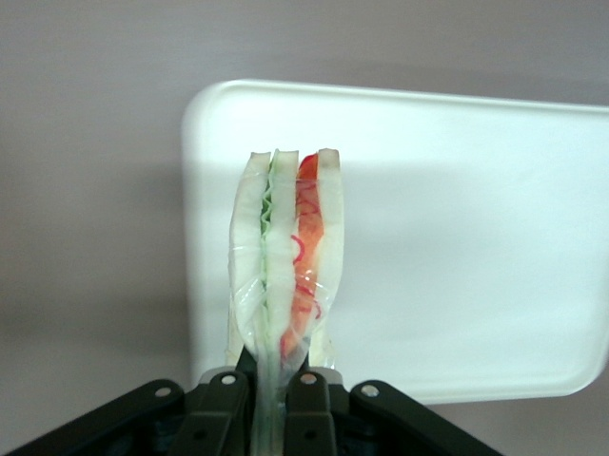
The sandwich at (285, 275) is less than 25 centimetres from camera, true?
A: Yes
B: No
A
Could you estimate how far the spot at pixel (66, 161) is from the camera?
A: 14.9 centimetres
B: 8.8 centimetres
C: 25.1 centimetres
C
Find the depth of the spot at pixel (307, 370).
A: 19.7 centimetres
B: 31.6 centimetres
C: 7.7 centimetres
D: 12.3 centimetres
D
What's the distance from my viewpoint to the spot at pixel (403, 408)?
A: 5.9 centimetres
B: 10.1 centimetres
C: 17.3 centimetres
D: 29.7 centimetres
B
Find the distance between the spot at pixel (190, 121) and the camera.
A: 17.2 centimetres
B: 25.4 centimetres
B
